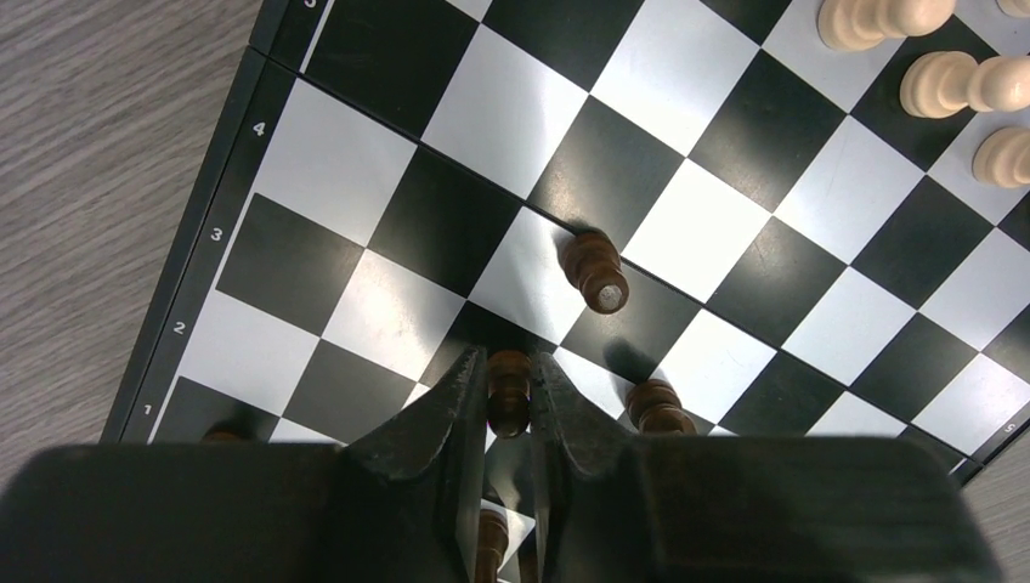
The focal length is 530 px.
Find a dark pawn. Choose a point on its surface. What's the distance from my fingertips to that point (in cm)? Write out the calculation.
Where the fingertips would meet: at (506, 357), depth ~ 14.9 cm
Dark pawn: at (592, 264), depth ~ 13.2 cm
Forward = object depth - fingertip depth = 13.2 - 14.9 = -1.7 cm
Right of the fingertips ~ 2.2 cm
Down from the fingertips ~ -2.5 cm
Straight-line distance = sqrt(forward**2 + right**2 + down**2) = sqrt((-1.7)**2 + 2.2**2 + (-2.5)**2) = 3.7 cm
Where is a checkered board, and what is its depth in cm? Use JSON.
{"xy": [448, 130], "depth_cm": 13.4}
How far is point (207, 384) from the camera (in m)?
0.157
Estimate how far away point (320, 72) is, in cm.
12.7
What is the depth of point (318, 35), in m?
0.123
